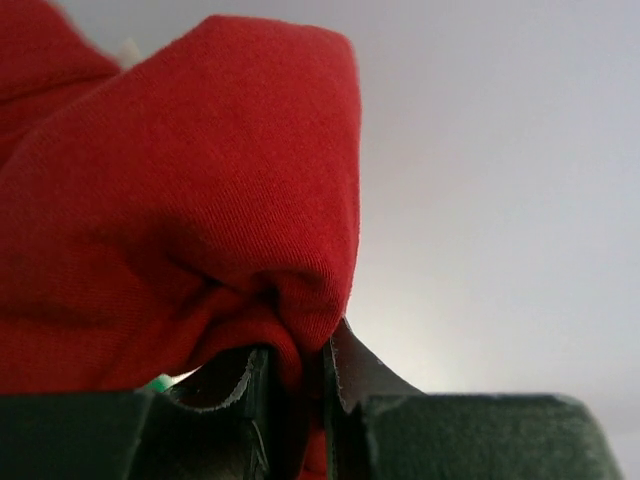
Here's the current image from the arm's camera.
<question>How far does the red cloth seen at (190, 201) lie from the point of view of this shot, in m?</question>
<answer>Approximately 0.08 metres.</answer>
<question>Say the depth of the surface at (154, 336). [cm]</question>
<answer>Approximately 10 centimetres.</answer>
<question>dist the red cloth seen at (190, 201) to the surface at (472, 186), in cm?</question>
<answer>Approximately 26 centimetres.</answer>
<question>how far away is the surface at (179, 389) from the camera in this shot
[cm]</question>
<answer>Approximately 7 centimetres.</answer>
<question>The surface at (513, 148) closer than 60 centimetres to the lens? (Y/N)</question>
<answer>Y.</answer>
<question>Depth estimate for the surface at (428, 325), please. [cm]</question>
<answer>Approximately 47 centimetres.</answer>
